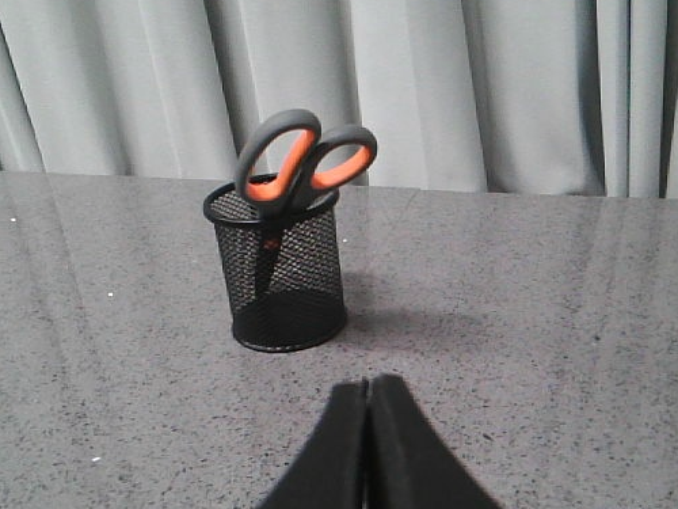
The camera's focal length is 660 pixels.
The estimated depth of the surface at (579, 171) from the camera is 66.8 cm.
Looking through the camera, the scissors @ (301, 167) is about 36.4 cm away.
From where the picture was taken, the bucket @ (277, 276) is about 42.4 cm away.
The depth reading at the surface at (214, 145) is 77.4 cm.
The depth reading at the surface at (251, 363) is 43.5 cm.
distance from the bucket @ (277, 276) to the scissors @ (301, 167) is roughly 8.8 cm
